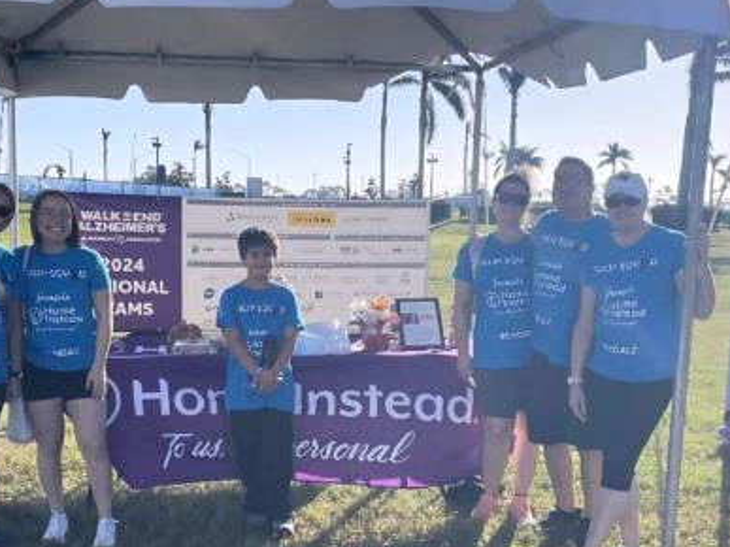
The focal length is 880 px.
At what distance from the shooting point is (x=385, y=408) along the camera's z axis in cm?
466

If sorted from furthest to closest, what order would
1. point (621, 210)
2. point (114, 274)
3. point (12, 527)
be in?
point (114, 274)
point (12, 527)
point (621, 210)

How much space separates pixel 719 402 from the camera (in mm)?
7938

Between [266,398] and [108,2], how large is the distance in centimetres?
195

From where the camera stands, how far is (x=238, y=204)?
255 inches

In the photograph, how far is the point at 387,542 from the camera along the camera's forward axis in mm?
4310

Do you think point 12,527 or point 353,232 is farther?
point 353,232

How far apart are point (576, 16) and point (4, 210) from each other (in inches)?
96.5

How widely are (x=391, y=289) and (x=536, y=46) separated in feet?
7.27

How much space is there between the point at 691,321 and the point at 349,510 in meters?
2.07

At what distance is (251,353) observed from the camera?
4.13m

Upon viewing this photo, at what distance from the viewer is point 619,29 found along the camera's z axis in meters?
4.41

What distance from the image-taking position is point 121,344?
5088 millimetres

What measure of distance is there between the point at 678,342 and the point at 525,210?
3.00 feet

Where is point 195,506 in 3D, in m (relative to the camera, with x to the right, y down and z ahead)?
(-0.91, 1.25, 4.69)

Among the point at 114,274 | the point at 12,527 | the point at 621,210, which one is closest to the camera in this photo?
the point at 621,210

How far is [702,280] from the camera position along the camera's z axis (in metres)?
3.68

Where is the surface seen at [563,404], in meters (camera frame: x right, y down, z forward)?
(0.92, 0.61, 4.12)

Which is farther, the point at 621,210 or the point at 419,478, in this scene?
the point at 419,478

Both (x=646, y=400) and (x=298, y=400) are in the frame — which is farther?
(x=298, y=400)

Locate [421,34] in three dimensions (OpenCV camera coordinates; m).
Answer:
(0.38, -1.61, 6.01)

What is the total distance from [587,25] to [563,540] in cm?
260

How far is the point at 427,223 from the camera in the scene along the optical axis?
6.54 m
